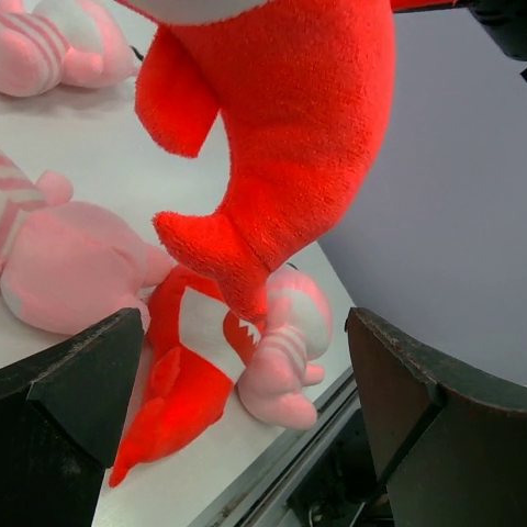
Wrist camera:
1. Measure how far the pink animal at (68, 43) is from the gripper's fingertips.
417 millimetres
